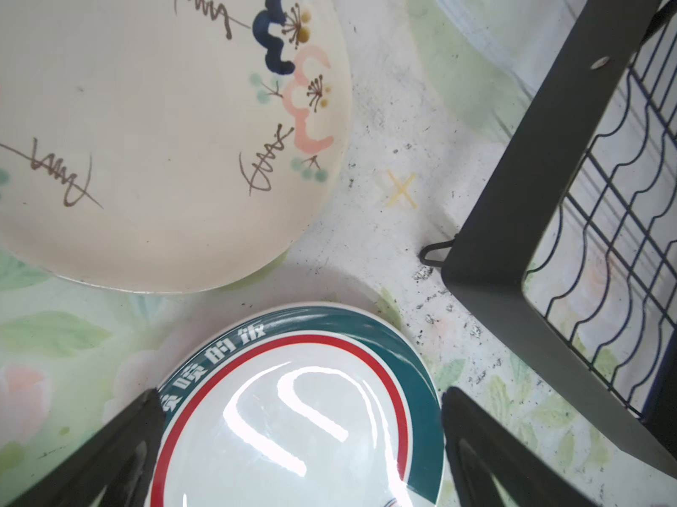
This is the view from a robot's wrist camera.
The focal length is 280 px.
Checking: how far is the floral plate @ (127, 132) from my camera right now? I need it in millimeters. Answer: Roughly 135 mm from the viewpoint.
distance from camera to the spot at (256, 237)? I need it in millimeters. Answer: Maybe 154 mm.
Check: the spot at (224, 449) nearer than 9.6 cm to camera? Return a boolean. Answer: false
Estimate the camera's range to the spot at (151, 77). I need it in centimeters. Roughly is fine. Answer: 14 cm or so.
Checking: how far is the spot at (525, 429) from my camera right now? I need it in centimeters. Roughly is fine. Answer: I'd estimate 28 cm.
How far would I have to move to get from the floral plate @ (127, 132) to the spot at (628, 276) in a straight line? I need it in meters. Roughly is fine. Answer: I get 0.44 m.
